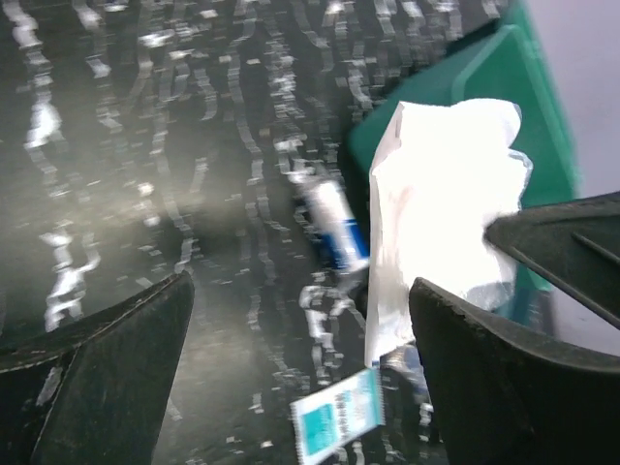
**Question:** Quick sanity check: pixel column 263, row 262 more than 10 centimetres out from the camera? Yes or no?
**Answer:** yes

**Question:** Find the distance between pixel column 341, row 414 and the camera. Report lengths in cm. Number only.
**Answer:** 34.5

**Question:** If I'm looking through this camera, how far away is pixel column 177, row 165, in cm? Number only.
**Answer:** 27.4

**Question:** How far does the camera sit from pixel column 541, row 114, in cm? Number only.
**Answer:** 38.6

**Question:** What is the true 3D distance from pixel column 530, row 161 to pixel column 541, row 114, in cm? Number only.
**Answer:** 5.7

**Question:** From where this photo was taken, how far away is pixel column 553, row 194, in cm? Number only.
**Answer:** 43.1

